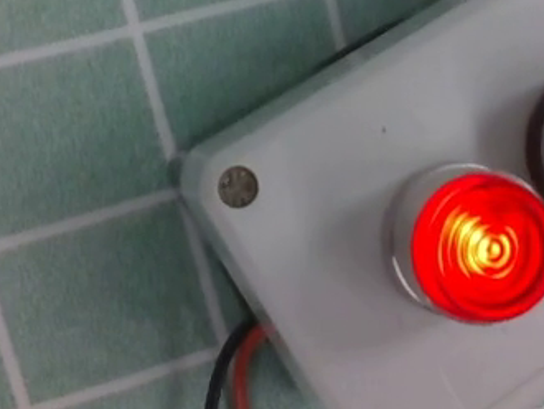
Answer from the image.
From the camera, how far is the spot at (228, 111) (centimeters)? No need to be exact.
It's 23 centimeters away.
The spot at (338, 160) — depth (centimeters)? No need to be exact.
The camera is 17 centimeters from the spot at (338, 160).
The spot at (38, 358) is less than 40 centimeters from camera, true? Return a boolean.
True
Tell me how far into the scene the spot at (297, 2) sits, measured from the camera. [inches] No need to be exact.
9 inches or so.
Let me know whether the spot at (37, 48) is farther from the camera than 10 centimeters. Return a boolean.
True
